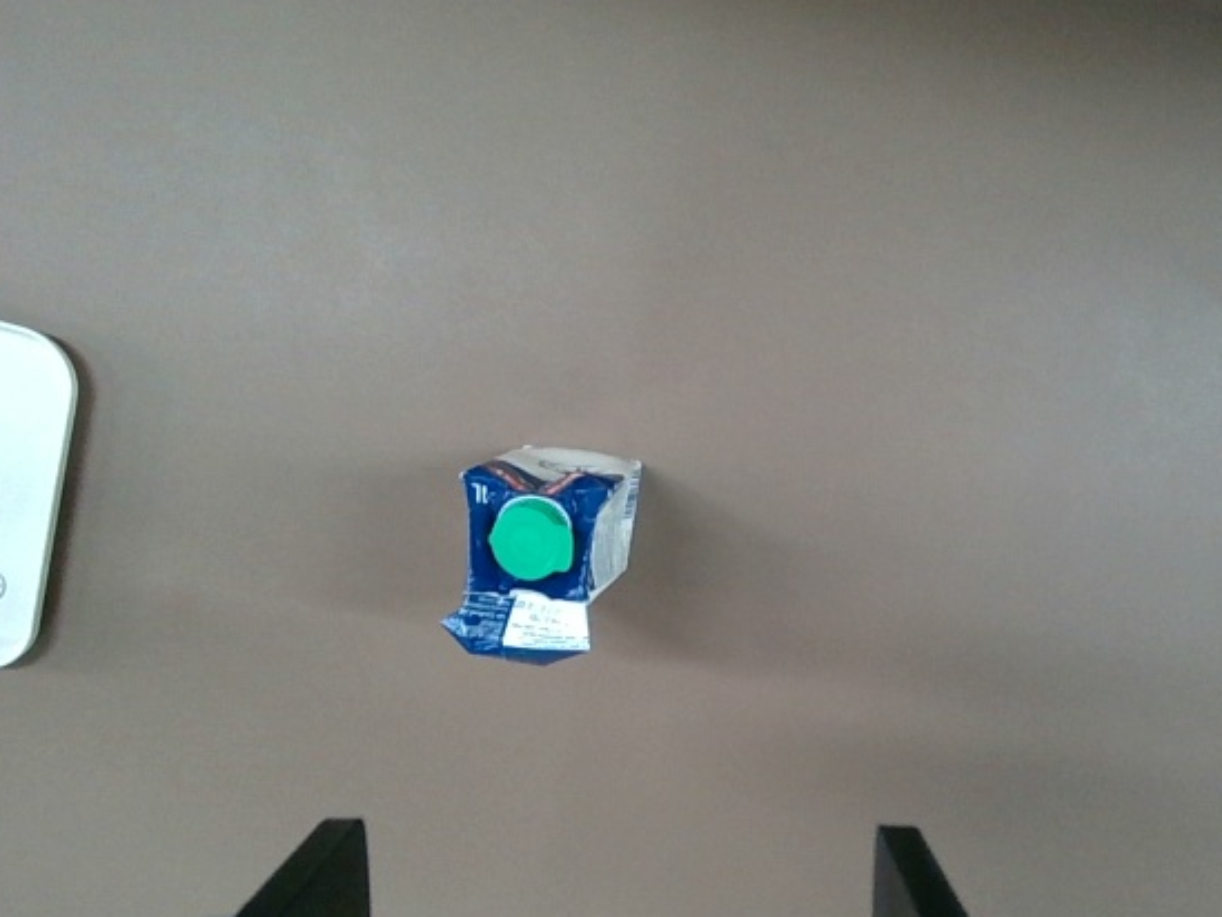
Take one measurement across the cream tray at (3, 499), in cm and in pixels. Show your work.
Physical size ≈ 20.6 cm
Opposite edges: (24, 328), (24, 655)
Size in pixels = 655 − 328 = 327 px
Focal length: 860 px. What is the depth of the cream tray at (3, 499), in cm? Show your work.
Distance = focal length × physical size / size in pixels = 860 × 20.6 / 327 = 54.2 cm
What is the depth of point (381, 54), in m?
0.506
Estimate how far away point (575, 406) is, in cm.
53.5
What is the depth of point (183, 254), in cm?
52.2
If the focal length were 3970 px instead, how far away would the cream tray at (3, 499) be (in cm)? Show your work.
Distance = focal length × physical size / size in pixels = 3970 × 20.6 / 327 = 250.1 cm
